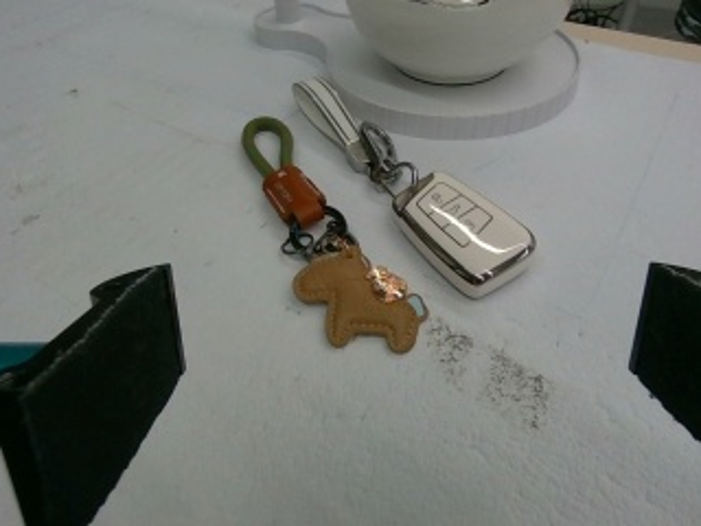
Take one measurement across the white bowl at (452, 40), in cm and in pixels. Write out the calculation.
Actual size ≈ 9.8 cm
Edges: (366, 41), (542, 41)
Size in the image = 542 − 366 = 176 px
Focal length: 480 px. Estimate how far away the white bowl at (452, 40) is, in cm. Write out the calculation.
Depth = focal length × actual size / size in the image = 480 × 9.8 / 176 = 26.7 cm
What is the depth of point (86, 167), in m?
0.279
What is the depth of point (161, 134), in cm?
29.8
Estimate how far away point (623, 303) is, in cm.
19.1
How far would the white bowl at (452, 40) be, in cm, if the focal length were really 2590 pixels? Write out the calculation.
Depth = focal length × actual size / size in the image = 2590 × 9.8 / 176 = 144.2 cm
